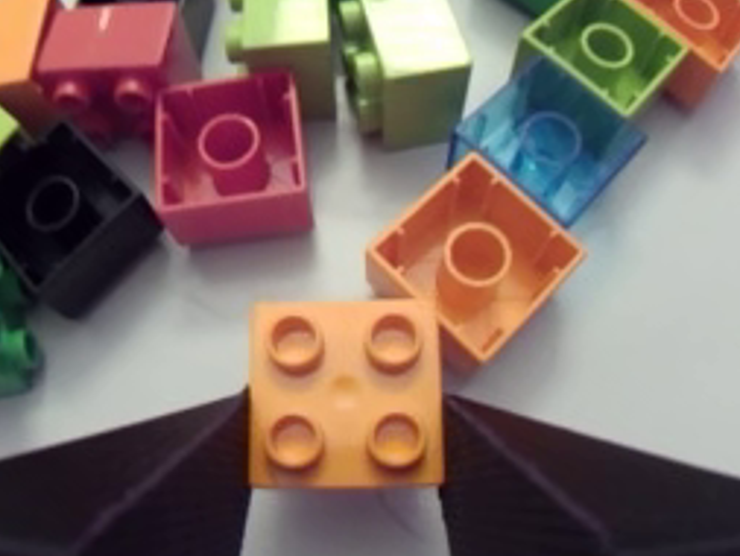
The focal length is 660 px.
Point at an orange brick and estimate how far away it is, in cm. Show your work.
Position in the image: (343, 355)
Endpoints: (250, 395), (440, 395)
Size in the image = 440 - 250 = 190 px
True size ≈ 3.0 cm
Distance from the camera = focal length * true size / size in the image = 660 * 3.0 / 190 = 10.4 cm
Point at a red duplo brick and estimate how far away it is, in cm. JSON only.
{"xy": [115, 48], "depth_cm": 13.9}
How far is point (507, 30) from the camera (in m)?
0.174
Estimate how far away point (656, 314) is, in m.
0.142
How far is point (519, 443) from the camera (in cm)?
7.4
